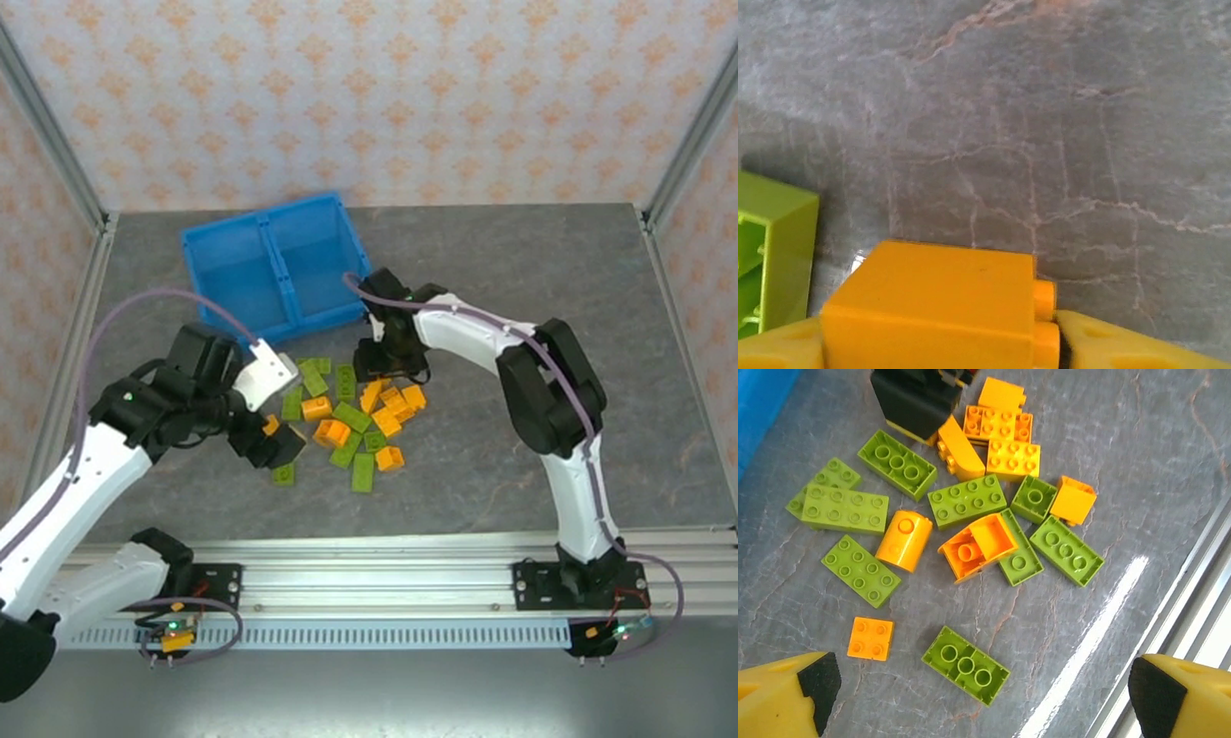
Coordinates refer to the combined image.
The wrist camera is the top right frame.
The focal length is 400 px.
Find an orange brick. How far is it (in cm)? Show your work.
Position in the image: (935, 326)
Edge pixels: (823, 335), (1033, 335)
Size in the image = 1033 - 823 = 210 px
True size ≈ 3.9 cm
Depth = focal length · true size / size in the image = 400 · 3.9 / 210 = 7.4 cm
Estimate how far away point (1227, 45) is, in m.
0.074
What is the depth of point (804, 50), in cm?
9.4
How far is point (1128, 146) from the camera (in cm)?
8.3
